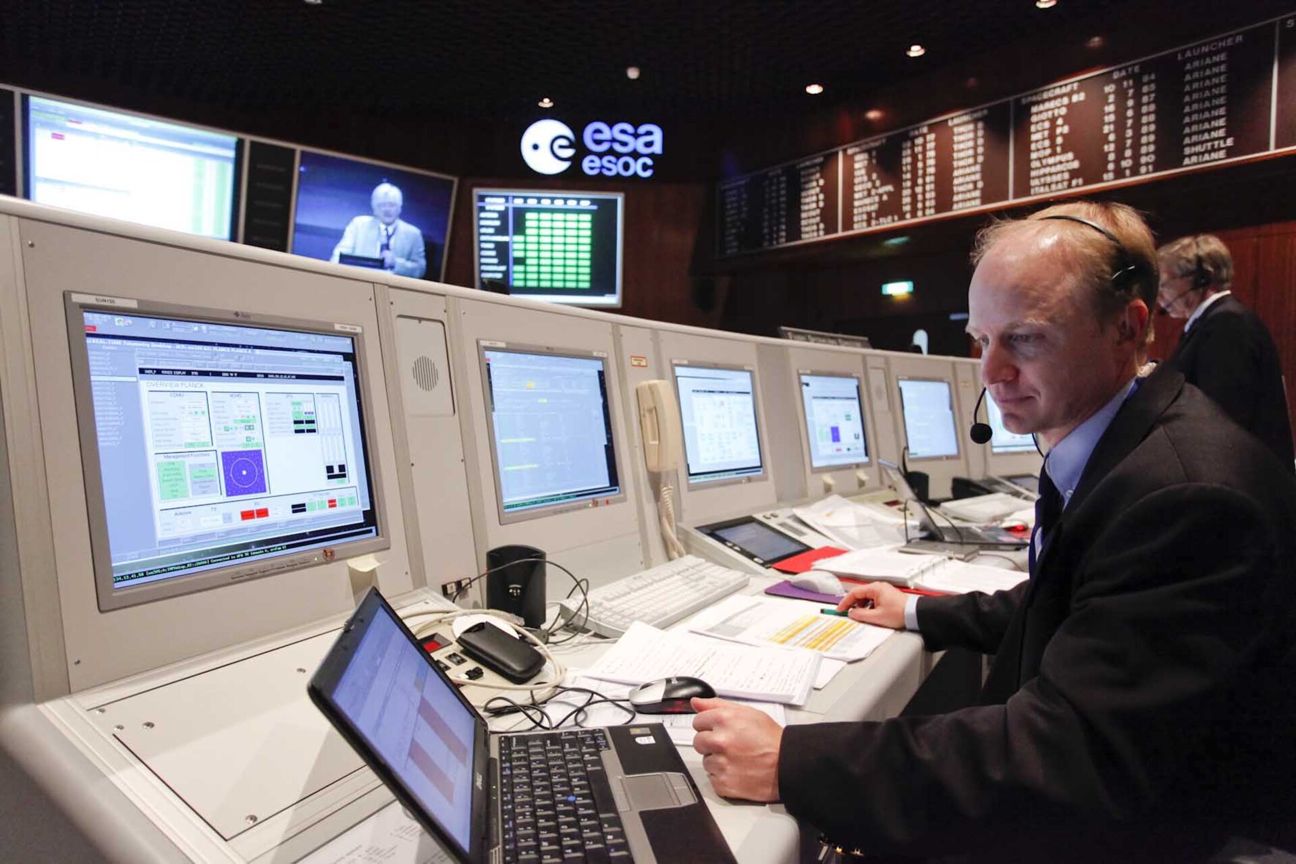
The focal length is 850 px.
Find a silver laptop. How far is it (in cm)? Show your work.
Pixel: (950, 528)
Edge pixels: (877, 463), (1019, 548)
Apparent size = √((1019 − 877)² + (548 − 463)²) = 165 px
Actual size ≈ 35.5 cm
Distance from the camera = focal length × actual size ÷ apparent size = 850 × 35.5 ÷ 165 = 182.9 cm
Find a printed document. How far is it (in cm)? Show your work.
Pixel: (788, 626)
Edge pixels: (695, 615), (884, 639)
Apparent size = √((884 − 695)² + (639 − 615)²) = 191 px
Actual size ≈ 27.3 cm
Distance from the camera = focal length × actual size ÷ apparent size = 850 × 27.3 ÷ 191 = 121.5 cm
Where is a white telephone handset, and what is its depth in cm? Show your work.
Pixel: (661, 449)
Edge pixels: (655, 381), (673, 557)
Apparent size = √((673 − 655)² + (557 − 381)²) = 177 px
Actual size ≈ 33.0 cm
Distance from the camera = focal length × actual size ÷ apparent size = 850 × 33.0 ÷ 177 = 158.5 cm
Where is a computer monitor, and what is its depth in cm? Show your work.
Pixel: (218, 446)
Edge pixels: (73, 383), (379, 513)
Apparent size = √((379 − 73)² + (513 − 383)²) = 332 px
Actual size ≈ 36.5 cm
Distance from the camera = focal length × actual size ÷ apparent size = 850 × 36.5 ÷ 332 = 93.4 cm
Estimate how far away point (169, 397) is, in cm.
90.7
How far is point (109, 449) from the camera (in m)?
0.854
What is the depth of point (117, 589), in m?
0.846
